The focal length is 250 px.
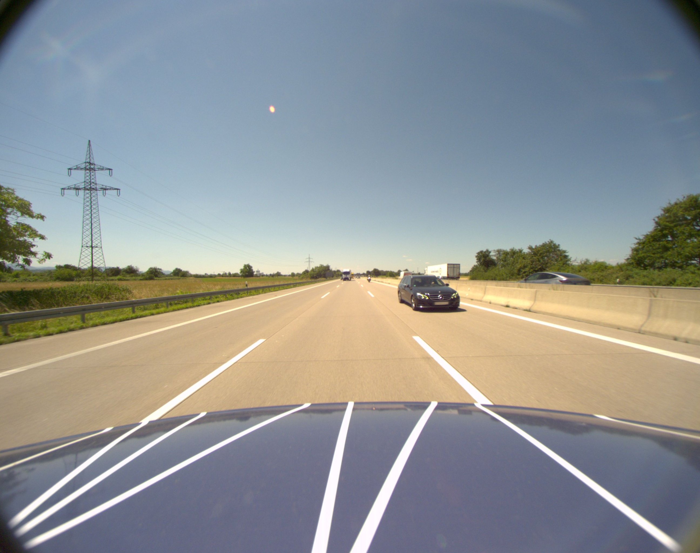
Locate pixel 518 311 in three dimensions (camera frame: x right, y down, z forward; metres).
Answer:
(6.67, 1.27, 9.80)

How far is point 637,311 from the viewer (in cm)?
589

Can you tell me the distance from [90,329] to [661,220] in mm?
50801

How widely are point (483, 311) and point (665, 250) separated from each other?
3542 centimetres

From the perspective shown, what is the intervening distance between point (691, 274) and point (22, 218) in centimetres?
5522

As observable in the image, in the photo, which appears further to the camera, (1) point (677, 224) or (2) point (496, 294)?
(1) point (677, 224)

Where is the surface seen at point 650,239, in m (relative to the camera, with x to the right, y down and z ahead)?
(36.29, -4.87, 29.78)

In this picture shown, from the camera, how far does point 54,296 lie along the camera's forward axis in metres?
14.6

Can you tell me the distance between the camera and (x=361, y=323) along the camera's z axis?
334 inches

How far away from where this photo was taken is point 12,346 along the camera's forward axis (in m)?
6.61

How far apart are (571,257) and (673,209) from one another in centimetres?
1286

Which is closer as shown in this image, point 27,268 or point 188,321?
point 188,321

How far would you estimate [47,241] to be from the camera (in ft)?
54.1

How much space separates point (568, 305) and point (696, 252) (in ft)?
110

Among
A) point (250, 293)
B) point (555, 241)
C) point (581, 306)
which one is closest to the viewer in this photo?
point (581, 306)

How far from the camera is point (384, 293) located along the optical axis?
838 inches

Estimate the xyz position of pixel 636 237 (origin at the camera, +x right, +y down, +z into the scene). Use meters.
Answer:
(36.64, -5.32, 31.56)

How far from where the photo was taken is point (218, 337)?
7.02 m

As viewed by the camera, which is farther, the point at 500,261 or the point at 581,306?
the point at 500,261

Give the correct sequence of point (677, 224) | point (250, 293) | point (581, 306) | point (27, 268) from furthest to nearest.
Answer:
point (677, 224)
point (250, 293)
point (27, 268)
point (581, 306)

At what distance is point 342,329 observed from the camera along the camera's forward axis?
7.58 metres

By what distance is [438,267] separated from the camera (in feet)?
183

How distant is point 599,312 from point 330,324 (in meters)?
7.81
